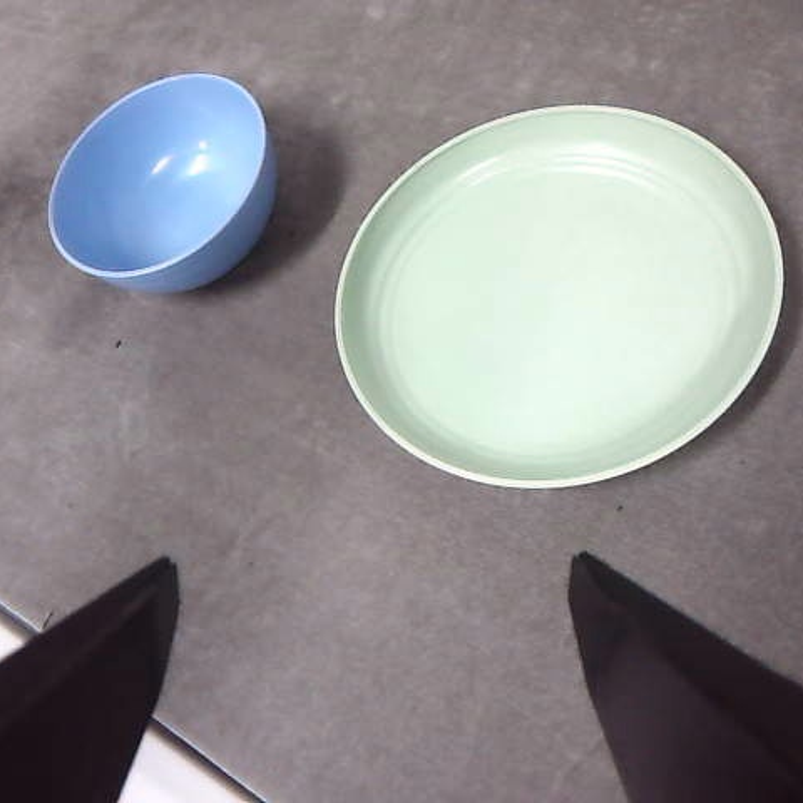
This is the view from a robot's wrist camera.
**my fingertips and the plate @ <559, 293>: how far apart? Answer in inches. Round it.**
Looks like 11 in.

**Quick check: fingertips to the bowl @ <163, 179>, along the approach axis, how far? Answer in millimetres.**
Around 386 mm to go.

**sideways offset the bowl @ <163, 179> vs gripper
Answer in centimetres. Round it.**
My estimate is 13 cm to the left.

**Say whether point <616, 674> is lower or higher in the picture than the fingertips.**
In the picture, point <616, 674> appears lower than the fingertips.

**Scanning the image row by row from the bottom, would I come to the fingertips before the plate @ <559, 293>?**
Yes.

